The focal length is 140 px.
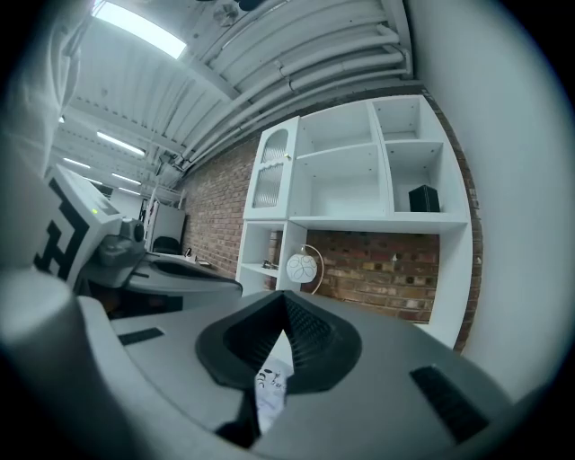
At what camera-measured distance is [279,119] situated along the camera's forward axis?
52.54 inches

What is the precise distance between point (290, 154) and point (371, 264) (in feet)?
2.309

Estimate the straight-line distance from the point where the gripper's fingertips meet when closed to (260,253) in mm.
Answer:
756

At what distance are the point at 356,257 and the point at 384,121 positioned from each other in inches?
31.15

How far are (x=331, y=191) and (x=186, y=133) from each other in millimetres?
2979

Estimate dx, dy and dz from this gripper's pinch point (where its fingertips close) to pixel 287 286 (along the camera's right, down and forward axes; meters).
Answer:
(0.022, 0.232, 0.507)

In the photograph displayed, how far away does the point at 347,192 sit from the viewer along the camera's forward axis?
0.715 m

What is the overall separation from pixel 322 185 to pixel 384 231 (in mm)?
442

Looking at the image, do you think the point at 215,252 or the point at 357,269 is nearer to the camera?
the point at 357,269

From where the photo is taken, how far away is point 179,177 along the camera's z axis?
10.411 feet

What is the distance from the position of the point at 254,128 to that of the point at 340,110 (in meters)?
1.353

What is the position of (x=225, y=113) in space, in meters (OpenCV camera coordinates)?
(-0.694, -1.308, 1.248)

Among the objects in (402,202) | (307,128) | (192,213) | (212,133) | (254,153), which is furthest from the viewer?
(192,213)

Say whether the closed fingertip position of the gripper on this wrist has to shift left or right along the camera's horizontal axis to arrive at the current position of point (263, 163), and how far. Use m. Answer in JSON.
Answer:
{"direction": "left", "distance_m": 0.118}

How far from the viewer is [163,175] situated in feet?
10.297

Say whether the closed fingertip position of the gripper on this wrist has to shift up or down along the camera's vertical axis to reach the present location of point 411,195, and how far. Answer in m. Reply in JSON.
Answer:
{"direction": "up", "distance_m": 0.174}

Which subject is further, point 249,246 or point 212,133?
point 212,133

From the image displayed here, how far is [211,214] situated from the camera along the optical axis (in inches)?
65.75

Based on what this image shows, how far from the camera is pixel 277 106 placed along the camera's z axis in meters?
1.159

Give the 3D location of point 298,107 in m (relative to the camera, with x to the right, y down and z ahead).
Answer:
(0.149, -1.265, 1.182)

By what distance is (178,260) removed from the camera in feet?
0.426

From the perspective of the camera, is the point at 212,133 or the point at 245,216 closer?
the point at 245,216

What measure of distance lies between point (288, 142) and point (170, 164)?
3579mm

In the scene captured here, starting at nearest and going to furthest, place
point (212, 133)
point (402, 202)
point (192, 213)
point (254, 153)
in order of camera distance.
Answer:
point (402, 202) < point (254, 153) < point (212, 133) < point (192, 213)

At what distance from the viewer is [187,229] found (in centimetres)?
211.9

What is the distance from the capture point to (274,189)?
0.682 meters

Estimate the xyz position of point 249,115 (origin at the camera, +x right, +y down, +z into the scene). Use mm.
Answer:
(-406, -1267, 1288)
